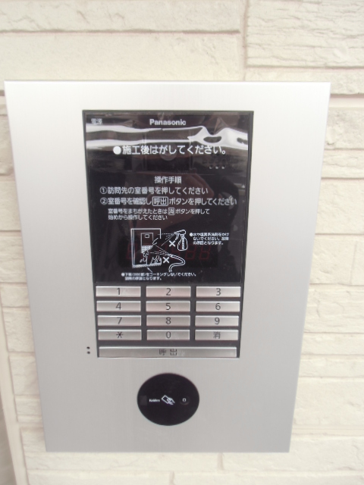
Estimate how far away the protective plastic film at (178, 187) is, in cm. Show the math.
Edges: (168, 112), (168, 283)
True size ≈ 14.6 cm
Size in pixels = 283 - 112 = 171 px
Focal length ≈ 340 px
Distance = focal length · true size / size in pixels = 340 · 14.6 / 171 = 29.0 cm
